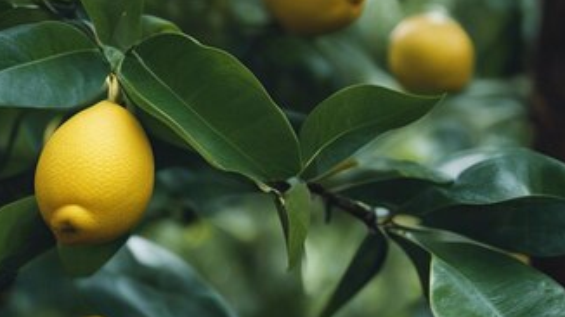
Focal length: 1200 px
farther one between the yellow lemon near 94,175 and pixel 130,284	Pixel 130,284.
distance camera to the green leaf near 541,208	620 millimetres.
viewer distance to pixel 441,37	811 millimetres.
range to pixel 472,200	622 millimetres.
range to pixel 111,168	570 millimetres.
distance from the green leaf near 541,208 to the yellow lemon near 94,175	233 millimetres.
